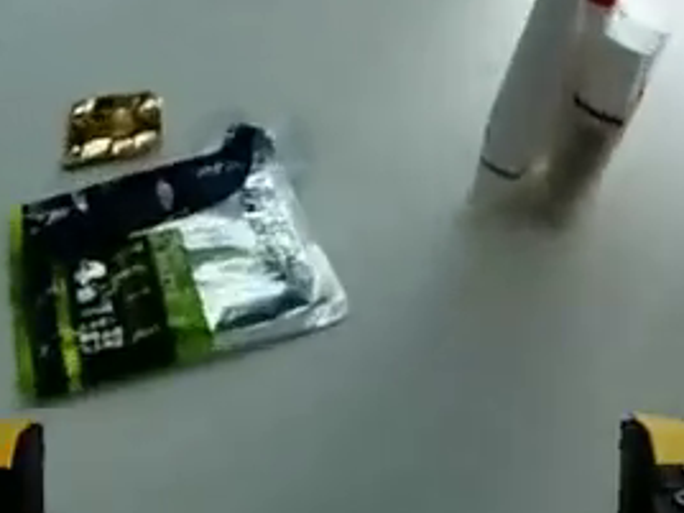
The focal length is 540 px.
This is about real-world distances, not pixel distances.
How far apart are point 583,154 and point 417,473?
0.555 feet

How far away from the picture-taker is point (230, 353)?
0.777 feet

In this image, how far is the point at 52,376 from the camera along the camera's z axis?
21.8 centimetres

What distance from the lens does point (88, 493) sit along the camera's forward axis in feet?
0.630

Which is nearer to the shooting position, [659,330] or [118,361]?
[118,361]

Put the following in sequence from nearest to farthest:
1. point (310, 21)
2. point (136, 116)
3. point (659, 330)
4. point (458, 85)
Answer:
point (659, 330) → point (136, 116) → point (458, 85) → point (310, 21)

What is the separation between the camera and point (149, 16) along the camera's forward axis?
1.291 ft

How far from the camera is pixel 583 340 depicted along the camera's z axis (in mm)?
252

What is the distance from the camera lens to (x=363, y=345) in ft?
0.804

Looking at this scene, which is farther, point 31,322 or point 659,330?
point 659,330

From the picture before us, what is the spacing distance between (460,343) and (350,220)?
8.7 cm

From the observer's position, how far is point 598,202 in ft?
1.010

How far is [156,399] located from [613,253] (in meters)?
0.252

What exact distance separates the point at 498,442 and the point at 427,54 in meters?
0.286

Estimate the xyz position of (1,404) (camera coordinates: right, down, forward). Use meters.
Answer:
(-0.154, 0.074, 0.207)

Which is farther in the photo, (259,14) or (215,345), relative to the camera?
(259,14)

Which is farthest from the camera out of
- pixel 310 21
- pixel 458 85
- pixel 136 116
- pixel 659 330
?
pixel 310 21

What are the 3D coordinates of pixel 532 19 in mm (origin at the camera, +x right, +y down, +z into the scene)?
(81, -97, 200)

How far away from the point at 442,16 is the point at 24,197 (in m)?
0.356

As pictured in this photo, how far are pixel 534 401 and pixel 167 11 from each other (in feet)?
1.292

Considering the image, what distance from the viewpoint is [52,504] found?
7.33 inches

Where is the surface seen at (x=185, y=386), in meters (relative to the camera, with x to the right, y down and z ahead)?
(-0.068, 0.058, 0.226)

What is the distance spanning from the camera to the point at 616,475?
0.211 meters
